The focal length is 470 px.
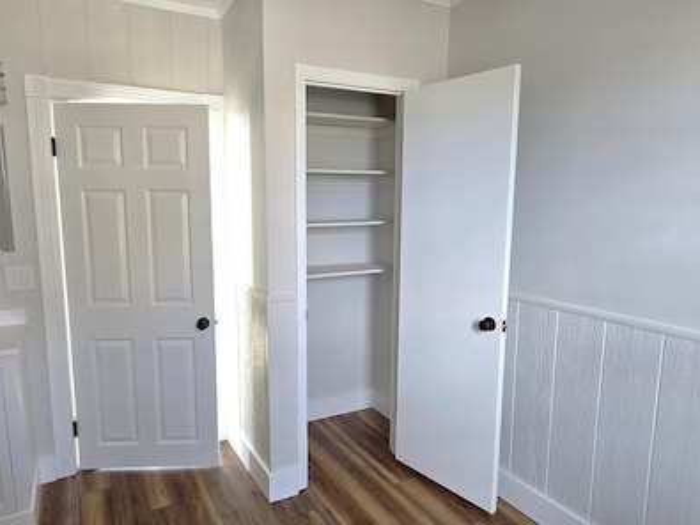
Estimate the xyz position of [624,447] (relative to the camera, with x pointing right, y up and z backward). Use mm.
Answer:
(1051, -717, -1908)

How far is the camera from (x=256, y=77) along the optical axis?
81.8 inches

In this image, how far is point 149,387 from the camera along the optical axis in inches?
94.1

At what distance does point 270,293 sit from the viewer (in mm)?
2163

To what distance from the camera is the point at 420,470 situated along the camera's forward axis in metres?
2.51

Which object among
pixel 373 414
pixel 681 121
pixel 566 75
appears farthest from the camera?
pixel 373 414

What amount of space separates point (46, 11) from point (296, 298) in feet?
5.76

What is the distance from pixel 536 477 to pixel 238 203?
1.96m

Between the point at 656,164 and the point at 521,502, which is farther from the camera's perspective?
the point at 521,502

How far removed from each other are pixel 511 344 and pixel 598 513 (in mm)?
740

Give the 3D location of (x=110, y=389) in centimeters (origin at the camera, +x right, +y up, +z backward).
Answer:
(-127, -67, -235)

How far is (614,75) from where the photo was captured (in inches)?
72.5

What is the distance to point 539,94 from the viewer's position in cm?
210

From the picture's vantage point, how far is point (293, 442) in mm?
2309

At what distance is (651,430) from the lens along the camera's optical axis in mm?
1826

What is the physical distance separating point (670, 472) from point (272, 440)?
1603mm

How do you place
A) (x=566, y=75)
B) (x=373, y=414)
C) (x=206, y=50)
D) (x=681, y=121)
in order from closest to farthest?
(x=681, y=121) < (x=566, y=75) < (x=206, y=50) < (x=373, y=414)

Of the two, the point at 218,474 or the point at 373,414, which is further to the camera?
the point at 373,414

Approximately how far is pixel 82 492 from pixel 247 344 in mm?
1092

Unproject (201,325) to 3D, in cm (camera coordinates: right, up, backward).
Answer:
(-79, -33, -239)

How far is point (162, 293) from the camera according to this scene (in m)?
2.34

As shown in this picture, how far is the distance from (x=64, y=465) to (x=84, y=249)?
1.16 metres
